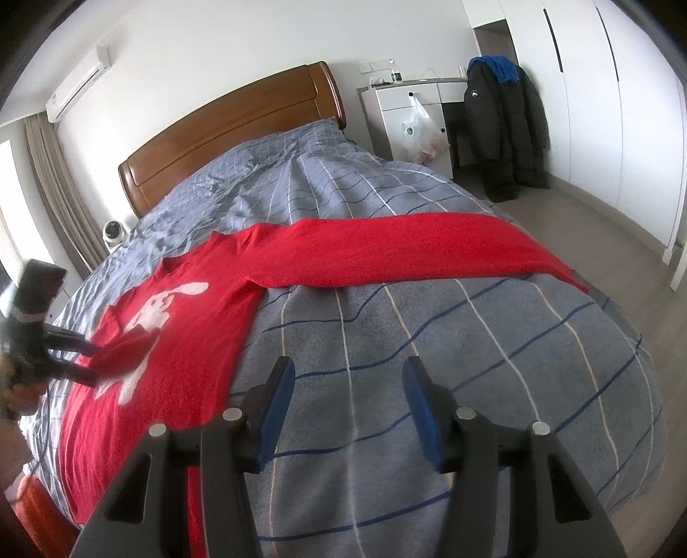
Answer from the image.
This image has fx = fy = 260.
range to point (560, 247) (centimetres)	94.0
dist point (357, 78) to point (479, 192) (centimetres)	121.4
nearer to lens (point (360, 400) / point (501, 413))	point (501, 413)
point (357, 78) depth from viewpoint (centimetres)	145.6
